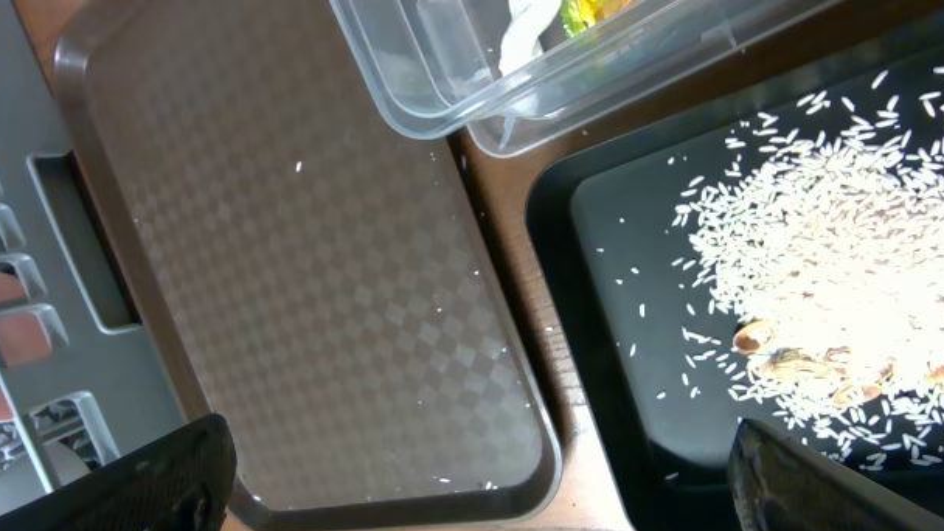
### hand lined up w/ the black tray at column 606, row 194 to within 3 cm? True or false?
false

